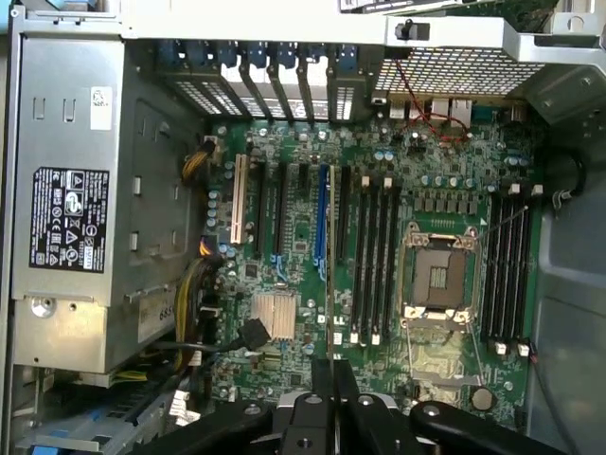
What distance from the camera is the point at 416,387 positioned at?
361 mm

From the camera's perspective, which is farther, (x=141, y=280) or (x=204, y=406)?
(x=204, y=406)

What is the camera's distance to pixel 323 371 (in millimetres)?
134

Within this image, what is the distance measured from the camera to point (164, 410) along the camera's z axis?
1.047ft

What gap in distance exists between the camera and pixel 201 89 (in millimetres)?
295

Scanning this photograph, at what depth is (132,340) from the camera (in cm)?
26.7

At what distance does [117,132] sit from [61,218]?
65mm

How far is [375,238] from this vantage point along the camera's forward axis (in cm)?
36.5

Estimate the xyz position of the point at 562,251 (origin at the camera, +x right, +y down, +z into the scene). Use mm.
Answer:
(230, 17, 325)

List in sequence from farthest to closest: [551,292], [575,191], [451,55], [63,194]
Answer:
[551,292], [575,191], [451,55], [63,194]

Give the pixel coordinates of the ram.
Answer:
(329, 275)

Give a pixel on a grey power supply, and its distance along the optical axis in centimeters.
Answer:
(71, 209), 23.2 centimeters

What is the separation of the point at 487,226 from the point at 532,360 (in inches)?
5.19

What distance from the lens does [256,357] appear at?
376 mm

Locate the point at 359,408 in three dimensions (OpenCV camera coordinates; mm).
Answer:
(16, 49, 103)

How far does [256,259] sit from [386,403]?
0.279 metres

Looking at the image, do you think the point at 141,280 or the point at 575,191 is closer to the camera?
the point at 141,280

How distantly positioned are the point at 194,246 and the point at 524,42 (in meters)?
0.308

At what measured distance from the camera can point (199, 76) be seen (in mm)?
268
